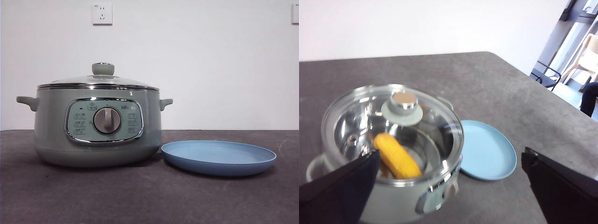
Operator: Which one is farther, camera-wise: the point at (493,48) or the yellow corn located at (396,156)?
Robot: the point at (493,48)
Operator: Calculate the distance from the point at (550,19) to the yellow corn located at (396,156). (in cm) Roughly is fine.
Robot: 143cm
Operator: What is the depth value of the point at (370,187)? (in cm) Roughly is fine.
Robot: 12cm
